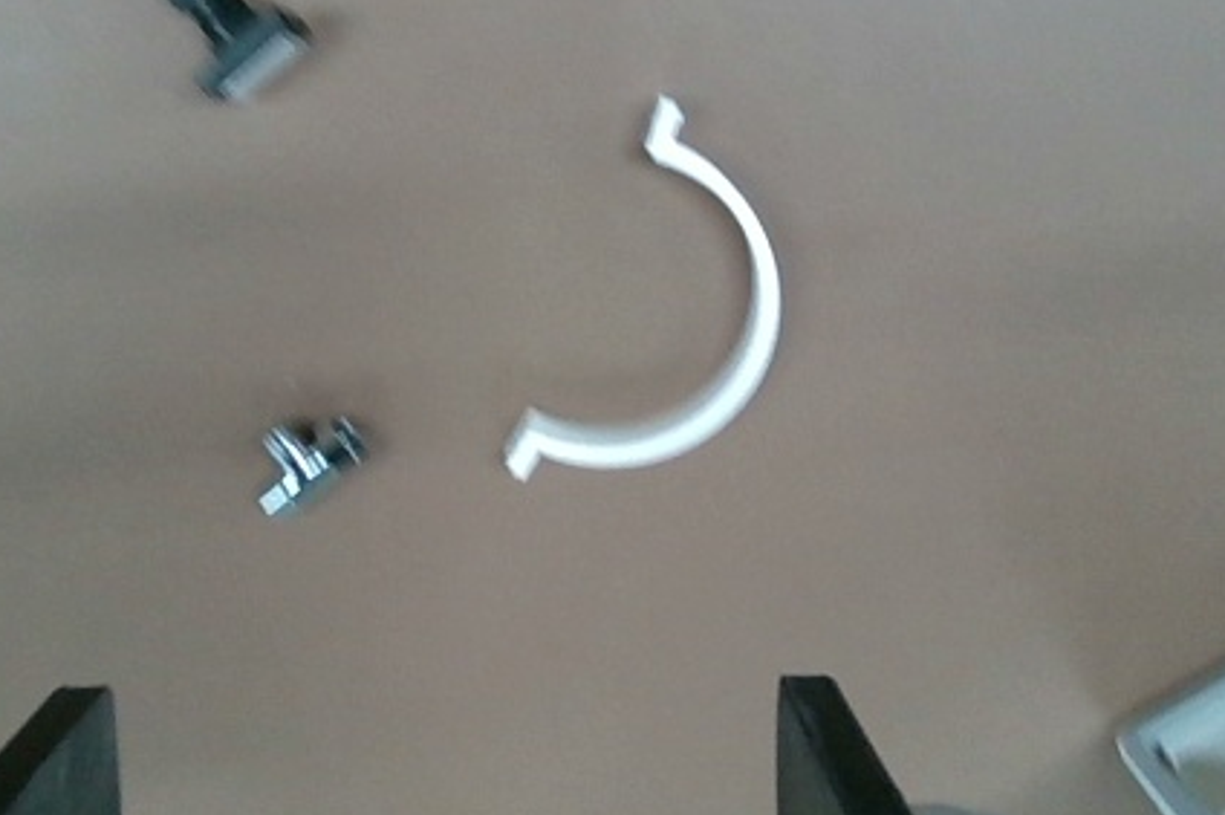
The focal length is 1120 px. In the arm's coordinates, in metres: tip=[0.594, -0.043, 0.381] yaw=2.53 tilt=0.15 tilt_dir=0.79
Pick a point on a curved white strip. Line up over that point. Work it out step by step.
Curved white strip: pixel (544, 437)
Spot straight below the gripper: (521, 225)
Gap right in the image ≈ 0.009 m
Gap up in the image ≈ -0.104 m
Image right, in the arm's axes = (cos(yaw), sin(yaw)) = (cos(2.53), sin(2.53)) = (-0.819, 0.574)
Image up, in the arm's axes = (-sin(yaw), cos(yaw)) = (-0.574, -0.819)
Move = gap right * image right + gap up * image up = 0.009 * (-0.819, 0.574) + (-0.104) * (-0.574, -0.819) = (0.052, 0.090) m
Target = tip + move = (0.594, -0.043) + (0.052, 0.090) = (0.646, 0.047) m
Length of the move = sqrt(0.052^2 + 0.090^2) = 0.104 m
Lined up before the move (within 0.02 m)? 0.104 >= 0.02, so no
